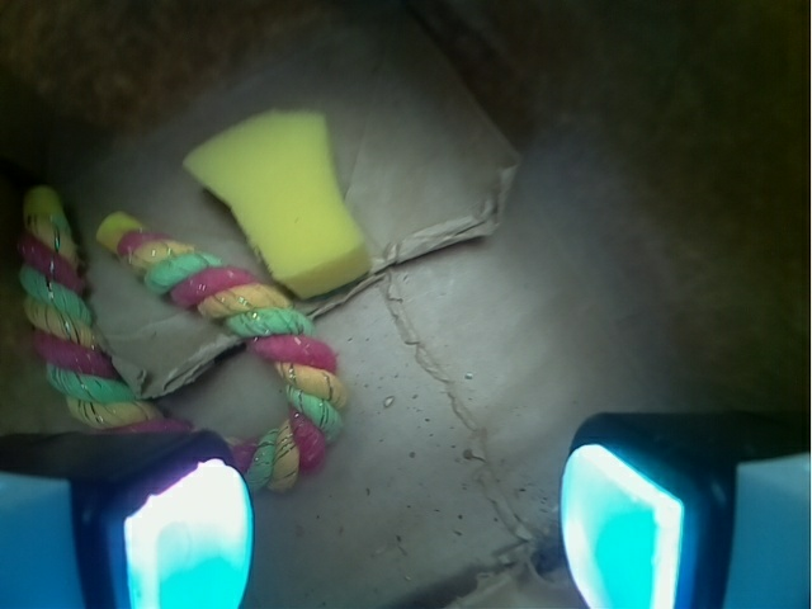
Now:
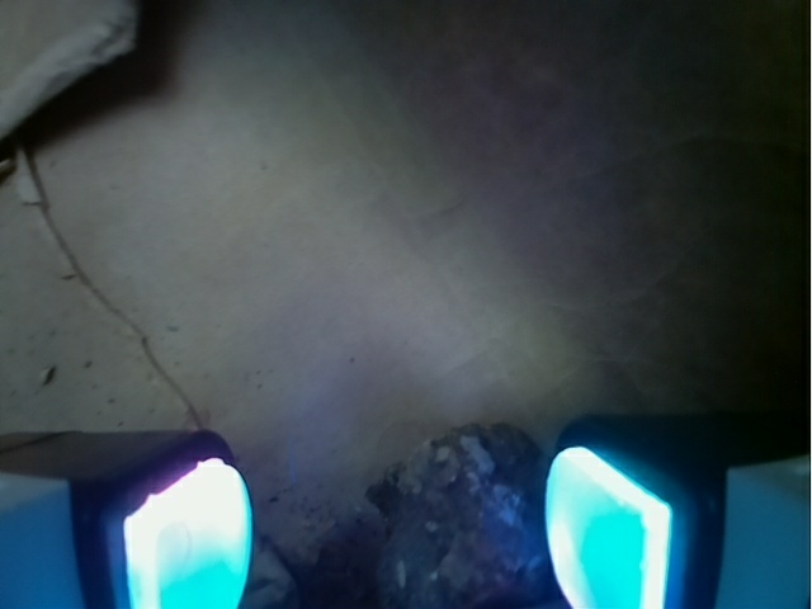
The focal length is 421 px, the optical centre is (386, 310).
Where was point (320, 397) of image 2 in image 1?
[553, 425]
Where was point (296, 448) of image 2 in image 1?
[538, 456]
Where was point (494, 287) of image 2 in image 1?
[658, 364]
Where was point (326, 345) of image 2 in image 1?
[557, 393]
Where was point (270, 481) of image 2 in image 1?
[521, 477]
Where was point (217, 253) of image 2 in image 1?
[498, 334]
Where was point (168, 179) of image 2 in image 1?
[472, 291]
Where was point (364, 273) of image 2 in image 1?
[580, 351]
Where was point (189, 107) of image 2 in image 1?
[486, 253]
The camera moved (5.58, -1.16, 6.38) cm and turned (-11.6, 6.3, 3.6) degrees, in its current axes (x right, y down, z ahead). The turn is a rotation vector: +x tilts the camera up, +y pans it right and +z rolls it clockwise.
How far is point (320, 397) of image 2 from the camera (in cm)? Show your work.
In image 1: (553, 425)
Lens distortion: small
Corrected for the turn = (553, 425) rotated by (11.6, -6.3, -3.6) degrees = (501, 326)
Disparity in x = 501 − 320 = 181 px
Pixels from centre = 501 − 386 = 115 px
Depth = (focal length × move right − pixels from centre × move ahead) / disparity = (421 × 5.58 − 115 × 6.38) / 181 = (2349.18 − 733.7) / 181 = 1615.48 / 181 = 8.9 cm
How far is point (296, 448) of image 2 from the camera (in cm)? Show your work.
In image 1: (538, 456)
Lens distortion: small
Corrected for the turn = (538, 456) rotated by (11.6, -6.3, -3.6) degrees = (487, 355)
Disparity in x = 487 − 296 = 191 px
Pixels from centre = 487 − 386 = 101 px
Depth = (focal length × move right − pixels from centre × move ahead) / disparity = (421 × 5.58 − 101 × 6.38) / 191 = (2349.18 − 644.38) / 191 = 1704.8 / 191 = 8.9 cm
